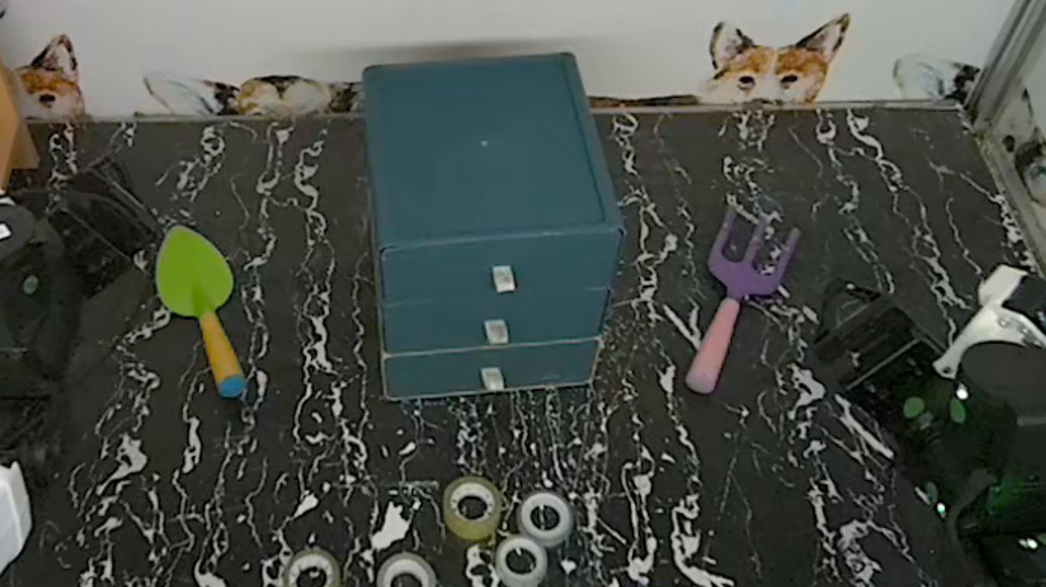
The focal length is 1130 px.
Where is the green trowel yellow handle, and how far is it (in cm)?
(192, 276), 110.3 cm
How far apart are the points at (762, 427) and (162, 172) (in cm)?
65.4
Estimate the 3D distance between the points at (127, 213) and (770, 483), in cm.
58.4
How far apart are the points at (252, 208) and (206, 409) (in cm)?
23.5
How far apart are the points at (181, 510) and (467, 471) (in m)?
0.244
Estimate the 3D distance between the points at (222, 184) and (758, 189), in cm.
56.1
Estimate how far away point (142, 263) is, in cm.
111.9
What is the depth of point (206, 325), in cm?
105.6
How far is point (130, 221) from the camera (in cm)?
77.8
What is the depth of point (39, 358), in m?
0.649
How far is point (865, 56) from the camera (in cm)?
124.3
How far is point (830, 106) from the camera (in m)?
1.262
